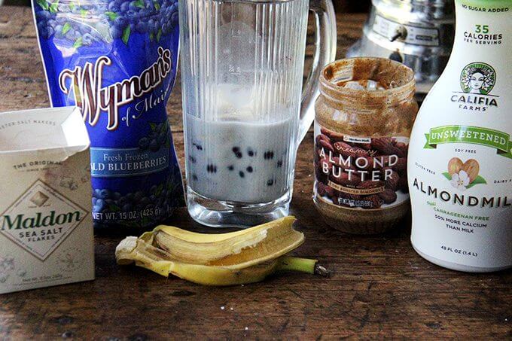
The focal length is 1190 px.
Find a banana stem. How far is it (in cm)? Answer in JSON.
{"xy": [302, 266], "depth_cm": 97.0}
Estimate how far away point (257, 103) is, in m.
1.000
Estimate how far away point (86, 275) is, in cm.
95.1
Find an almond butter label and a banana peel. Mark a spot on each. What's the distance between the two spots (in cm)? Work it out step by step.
Almond butter label: pixel (360, 169), depth ≈ 99.2 cm
Banana peel: pixel (219, 253), depth ≈ 96.3 cm
Gap across the image ≈ 13.5 cm
Depth gap = 99.2 - 96.3 = 2.9 cm
Distance = √(gap across the image² + depth gap²) = √(13.5² + 2.9²) = 13.8 cm
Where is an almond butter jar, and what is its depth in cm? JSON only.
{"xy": [363, 144], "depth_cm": 98.2}
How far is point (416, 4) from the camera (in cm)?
123.2
